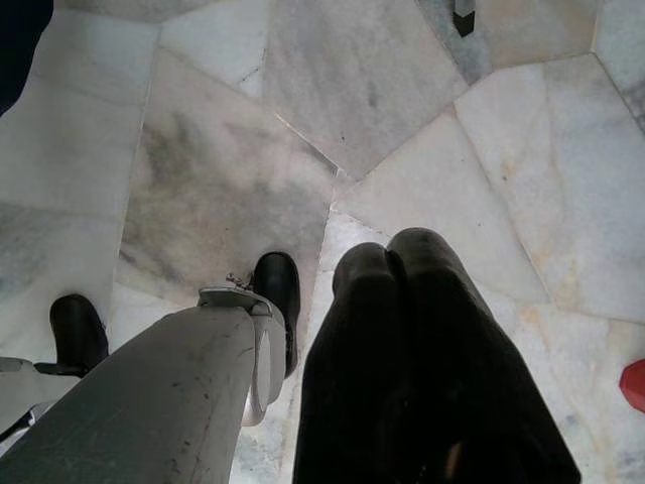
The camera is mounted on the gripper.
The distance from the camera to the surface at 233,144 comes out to 639 mm.
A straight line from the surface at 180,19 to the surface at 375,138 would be 354 mm long.
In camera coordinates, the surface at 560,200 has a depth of 656 mm.
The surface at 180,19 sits 632 mm from the camera.
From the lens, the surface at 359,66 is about 636 mm away.
